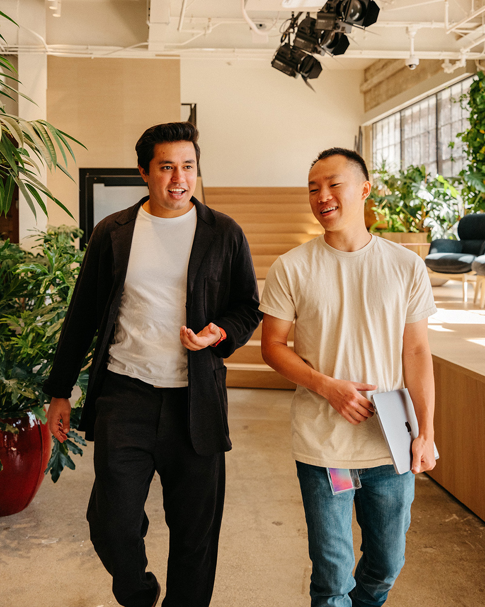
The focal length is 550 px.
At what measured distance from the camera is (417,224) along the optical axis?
29.6 feet

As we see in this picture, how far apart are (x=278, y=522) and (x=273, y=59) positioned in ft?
18.2

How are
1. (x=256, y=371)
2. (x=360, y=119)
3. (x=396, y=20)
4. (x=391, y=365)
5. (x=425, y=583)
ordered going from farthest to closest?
(x=360, y=119), (x=396, y=20), (x=256, y=371), (x=425, y=583), (x=391, y=365)

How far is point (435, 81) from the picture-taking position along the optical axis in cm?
949

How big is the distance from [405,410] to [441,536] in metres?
1.50

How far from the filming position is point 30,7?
23.0 ft

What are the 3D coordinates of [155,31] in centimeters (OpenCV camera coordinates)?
(-107, -335, 684)

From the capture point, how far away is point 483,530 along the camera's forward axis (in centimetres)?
261

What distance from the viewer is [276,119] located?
13.0 metres

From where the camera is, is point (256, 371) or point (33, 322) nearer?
point (33, 322)

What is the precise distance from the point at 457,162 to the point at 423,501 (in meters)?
8.20

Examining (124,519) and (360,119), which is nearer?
(124,519)

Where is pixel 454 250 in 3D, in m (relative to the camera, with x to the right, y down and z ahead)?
(2.76, -0.69, 7.24)

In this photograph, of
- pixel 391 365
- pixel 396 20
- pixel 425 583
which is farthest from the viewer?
pixel 396 20

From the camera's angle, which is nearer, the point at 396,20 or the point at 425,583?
the point at 425,583

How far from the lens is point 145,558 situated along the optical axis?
1676 mm

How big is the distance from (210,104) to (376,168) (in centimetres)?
413

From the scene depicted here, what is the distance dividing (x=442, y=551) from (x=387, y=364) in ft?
4.67

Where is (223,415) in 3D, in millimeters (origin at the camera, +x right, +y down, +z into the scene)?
(-56, 334, 1649)

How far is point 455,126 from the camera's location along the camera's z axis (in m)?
9.66

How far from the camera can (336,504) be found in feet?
4.62

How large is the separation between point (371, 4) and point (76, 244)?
4938mm

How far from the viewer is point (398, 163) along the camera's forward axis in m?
11.9
